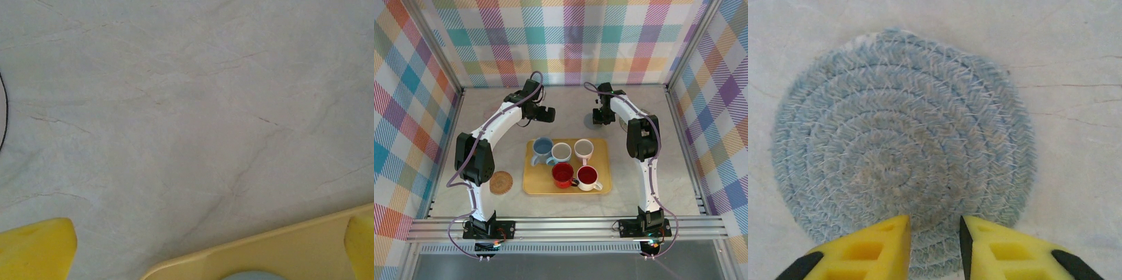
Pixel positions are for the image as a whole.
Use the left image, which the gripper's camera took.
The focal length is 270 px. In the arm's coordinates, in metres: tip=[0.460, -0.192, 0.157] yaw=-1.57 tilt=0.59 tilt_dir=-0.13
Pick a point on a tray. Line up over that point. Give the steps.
Tray: pixel (301, 249)
Spot straight below the gripper: (195, 193)
Offset right in the picture ≈ 0.087 m
Offset up in the picture ≈ -0.047 m
Picture right, in the arm's axes = (cos(yaw), sin(yaw)) = (cos(-1.57), sin(-1.57)) = (0.001, -1.000)
Picture up, in the arm's axes = (-sin(yaw), cos(yaw)) = (1.000, 0.001)
Move = offset right · picture right + offset up · picture up = 0.087 · (0.001, -1.000) + (-0.047) · (1.000, 0.001) = (-0.047, -0.087) m
Target = tip + move = (0.460, -0.192) + (-0.047, -0.087) = (0.413, -0.279) m
Length of the move = √((-0.047)² + (-0.087)²) = 0.099 m
Lined up already (within 0.02 m)? 0.099 ≥ 0.02, so no
